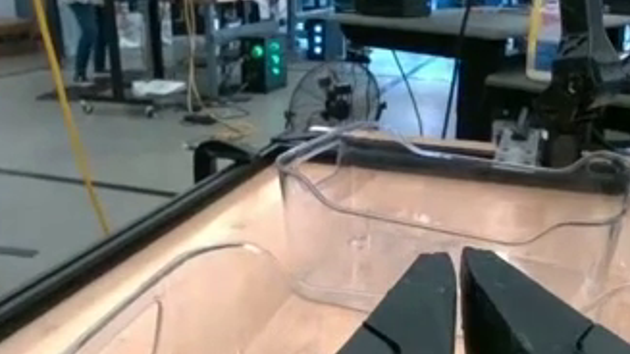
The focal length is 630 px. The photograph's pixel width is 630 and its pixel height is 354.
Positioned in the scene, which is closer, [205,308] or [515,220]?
[205,308]

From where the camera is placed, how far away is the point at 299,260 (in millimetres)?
543

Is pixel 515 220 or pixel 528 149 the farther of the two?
pixel 528 149

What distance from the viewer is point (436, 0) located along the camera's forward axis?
144.9 centimetres

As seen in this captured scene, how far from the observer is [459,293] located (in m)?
0.099

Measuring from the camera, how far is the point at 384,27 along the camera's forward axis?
1.307 metres

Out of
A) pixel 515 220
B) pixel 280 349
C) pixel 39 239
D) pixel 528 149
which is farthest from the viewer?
pixel 39 239

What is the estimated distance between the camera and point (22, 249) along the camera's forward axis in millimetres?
2377

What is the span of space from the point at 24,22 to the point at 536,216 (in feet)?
17.781

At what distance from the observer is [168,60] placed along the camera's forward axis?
4.622m

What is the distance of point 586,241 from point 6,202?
9.035 feet

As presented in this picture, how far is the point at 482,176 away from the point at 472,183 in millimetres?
16

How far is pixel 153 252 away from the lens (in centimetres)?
57.5

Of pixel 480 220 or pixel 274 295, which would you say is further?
pixel 480 220

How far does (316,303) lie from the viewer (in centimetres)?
48.7

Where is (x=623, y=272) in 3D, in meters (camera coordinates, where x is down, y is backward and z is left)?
(0.083, -0.515, -0.268)

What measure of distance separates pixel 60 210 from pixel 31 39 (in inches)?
122.33

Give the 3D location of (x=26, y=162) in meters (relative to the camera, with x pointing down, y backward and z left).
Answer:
(-0.075, -3.274, 1.414)

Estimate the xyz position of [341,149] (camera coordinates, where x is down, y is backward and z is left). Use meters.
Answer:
(-0.036, -0.809, -0.037)

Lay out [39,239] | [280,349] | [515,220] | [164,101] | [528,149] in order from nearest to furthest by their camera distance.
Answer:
1. [280,349]
2. [515,220]
3. [528,149]
4. [39,239]
5. [164,101]

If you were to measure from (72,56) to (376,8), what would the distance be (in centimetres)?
384.0

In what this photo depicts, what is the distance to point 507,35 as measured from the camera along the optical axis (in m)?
1.115

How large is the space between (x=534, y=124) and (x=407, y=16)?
63.6 cm
